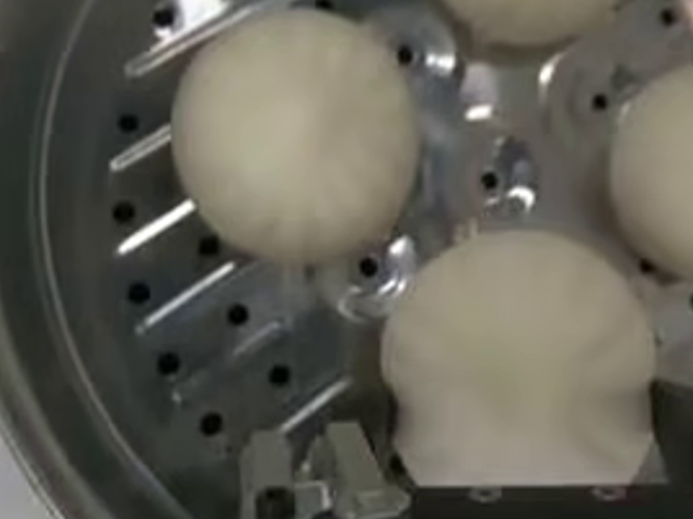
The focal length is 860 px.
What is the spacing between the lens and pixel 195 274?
0.276 metres

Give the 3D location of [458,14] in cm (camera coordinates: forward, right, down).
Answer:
(27.1, 3.6, -8.0)

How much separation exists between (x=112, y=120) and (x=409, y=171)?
0.306 ft

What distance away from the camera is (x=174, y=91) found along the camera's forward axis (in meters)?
0.280

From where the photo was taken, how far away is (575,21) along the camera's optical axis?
0.864 feet

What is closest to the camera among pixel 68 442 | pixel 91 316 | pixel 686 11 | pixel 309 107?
pixel 68 442

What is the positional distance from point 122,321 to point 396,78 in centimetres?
11.0

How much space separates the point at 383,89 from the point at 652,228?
9.9 cm

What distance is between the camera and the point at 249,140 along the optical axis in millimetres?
243

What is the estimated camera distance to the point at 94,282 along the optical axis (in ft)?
0.883

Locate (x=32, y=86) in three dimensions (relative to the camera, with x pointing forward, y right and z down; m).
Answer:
(0.249, -0.085, -0.048)

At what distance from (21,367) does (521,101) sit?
0.174 metres

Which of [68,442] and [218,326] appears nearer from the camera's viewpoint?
[68,442]

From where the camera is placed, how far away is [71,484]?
0.672 feet

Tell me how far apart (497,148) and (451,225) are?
3.2 centimetres

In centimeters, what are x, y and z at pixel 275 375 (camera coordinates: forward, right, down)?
(28.1, -2.1, 3.7)

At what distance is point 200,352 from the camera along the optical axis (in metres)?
0.275

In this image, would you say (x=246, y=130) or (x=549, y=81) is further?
(x=549, y=81)

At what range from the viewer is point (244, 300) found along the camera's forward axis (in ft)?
0.909

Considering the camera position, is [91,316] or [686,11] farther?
[686,11]

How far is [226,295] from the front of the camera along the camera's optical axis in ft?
0.907

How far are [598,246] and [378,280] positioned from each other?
0.251 feet

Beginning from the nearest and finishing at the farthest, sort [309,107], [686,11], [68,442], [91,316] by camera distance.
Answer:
[68,442], [309,107], [91,316], [686,11]
